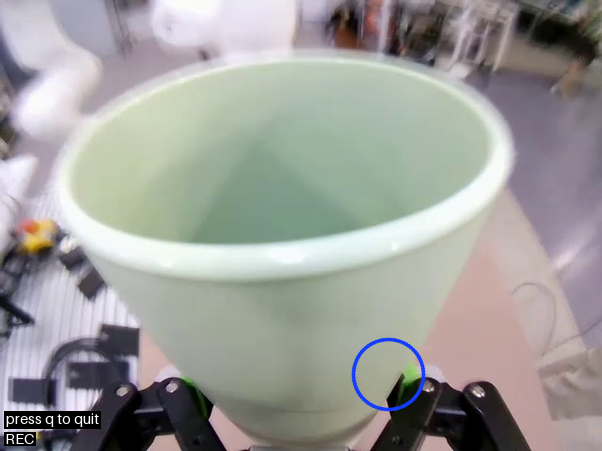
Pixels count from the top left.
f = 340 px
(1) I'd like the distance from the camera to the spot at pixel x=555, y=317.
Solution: roughly 4 ft
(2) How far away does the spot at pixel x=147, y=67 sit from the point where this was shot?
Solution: roughly 9 ft
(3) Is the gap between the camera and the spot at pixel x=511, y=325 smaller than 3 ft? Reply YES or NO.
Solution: YES
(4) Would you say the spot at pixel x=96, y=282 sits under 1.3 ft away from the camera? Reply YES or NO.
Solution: NO
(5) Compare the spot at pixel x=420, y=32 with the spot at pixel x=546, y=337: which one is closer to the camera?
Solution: the spot at pixel x=546, y=337
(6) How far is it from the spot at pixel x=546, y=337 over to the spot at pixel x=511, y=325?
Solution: roughly 4 ft
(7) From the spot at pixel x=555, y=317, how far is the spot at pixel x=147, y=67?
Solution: roughly 12 ft
